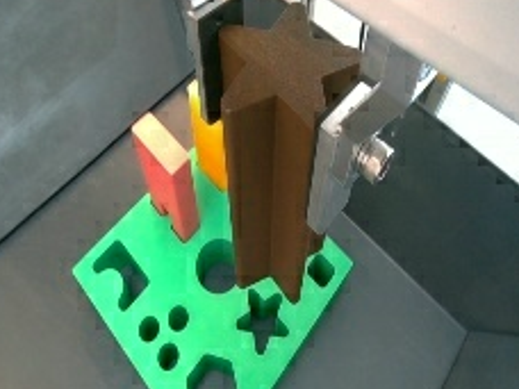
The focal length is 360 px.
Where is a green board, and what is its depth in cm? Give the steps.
Pixel: (174, 305)
Edge pixels: (98, 244), (286, 369)
Size in pixels = sqrt((286 - 98)^2 + (369 - 244)^2) = 226 px
Real size ≈ 23.8 cm
Depth = focal length * real size / size in pixels = 360 * 23.8 / 226 = 37.9 cm
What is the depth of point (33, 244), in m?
0.464
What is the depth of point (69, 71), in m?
0.495
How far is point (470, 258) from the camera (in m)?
0.395
